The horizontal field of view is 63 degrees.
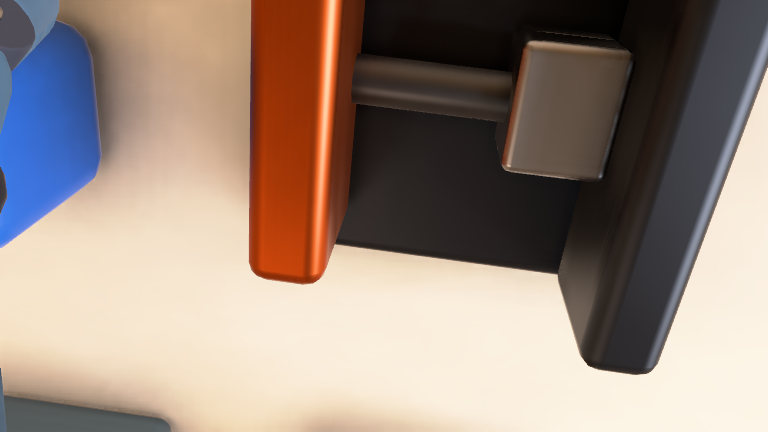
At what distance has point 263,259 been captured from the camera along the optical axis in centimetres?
22.9

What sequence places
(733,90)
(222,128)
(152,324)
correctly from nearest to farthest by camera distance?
(733,90) → (222,128) → (152,324)

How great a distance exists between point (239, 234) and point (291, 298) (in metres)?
0.05

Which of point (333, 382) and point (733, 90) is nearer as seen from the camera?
point (733, 90)

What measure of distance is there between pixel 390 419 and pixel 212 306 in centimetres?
12.9

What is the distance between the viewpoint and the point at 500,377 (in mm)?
366

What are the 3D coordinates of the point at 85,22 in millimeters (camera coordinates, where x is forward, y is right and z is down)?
(299, -142, -92)

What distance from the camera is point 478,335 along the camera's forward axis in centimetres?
35.5

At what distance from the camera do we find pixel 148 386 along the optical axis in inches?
15.55

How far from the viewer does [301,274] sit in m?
0.23

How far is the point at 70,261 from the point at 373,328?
0.583ft

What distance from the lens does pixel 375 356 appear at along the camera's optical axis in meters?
0.37

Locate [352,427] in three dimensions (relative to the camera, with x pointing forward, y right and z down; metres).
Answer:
(0.394, -0.020, 0.133)

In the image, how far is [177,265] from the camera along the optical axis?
35.4 cm

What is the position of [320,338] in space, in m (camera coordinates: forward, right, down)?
(0.366, -0.037, 0.071)

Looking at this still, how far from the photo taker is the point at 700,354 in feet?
1.14

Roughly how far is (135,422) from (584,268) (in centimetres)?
30.0

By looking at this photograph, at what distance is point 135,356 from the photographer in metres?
0.39

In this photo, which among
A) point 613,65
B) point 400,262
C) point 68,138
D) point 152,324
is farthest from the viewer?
point 152,324

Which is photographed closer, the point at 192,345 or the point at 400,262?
the point at 400,262

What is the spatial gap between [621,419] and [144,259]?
292 millimetres

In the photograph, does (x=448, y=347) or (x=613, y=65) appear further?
(x=448, y=347)

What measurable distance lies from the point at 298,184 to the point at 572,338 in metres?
0.21
